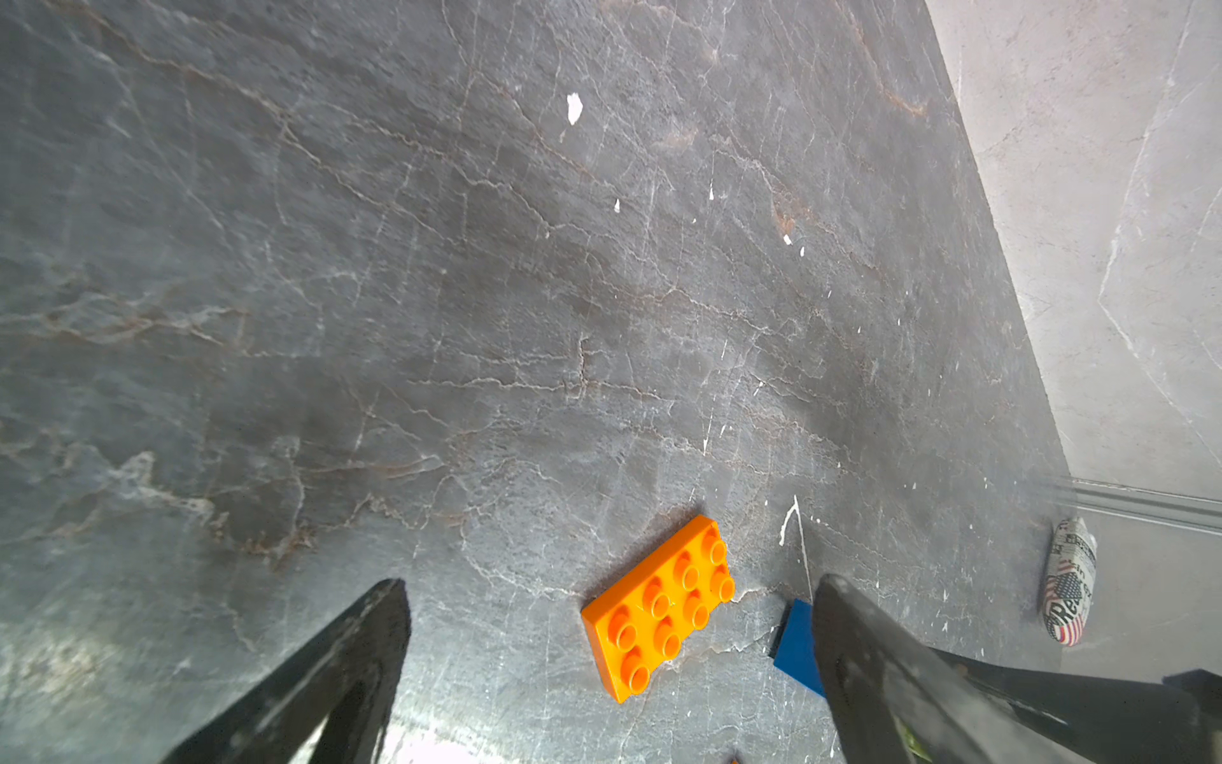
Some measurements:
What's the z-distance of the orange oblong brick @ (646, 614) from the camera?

Approx. 15.4 cm

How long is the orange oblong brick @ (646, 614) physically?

Approx. 6.1 cm

